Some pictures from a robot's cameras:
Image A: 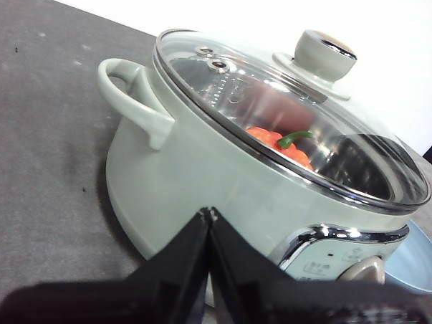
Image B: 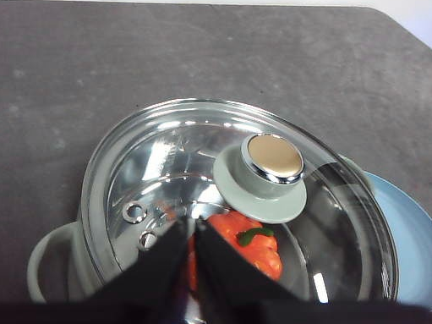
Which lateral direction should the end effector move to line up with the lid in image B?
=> left
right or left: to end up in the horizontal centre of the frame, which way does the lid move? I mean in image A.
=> left
